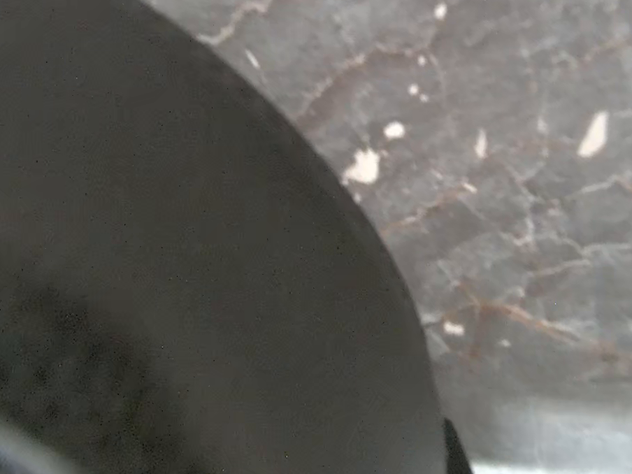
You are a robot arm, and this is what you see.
Query: Find the real distance, not the image one, between the spot at pixel (586,263) and the spot at pixel (493,426).
Result: 1.5 inches.
Query: What distance is the spot at pixel (493,426) from the camera at?
Result: 3.7 inches.
Query: Tell me the distance from the viewpoint to the spot at pixel (586,263).
Result: 2.9 inches.
Query: Are the camera and the spot at pixel (582,106) separated by more than 1.8 inches? Answer yes or no.
Result: Yes.
Query: how far apart the spot at pixel (517,324) and the spot at pixel (582,106)
Result: 1.5 inches.
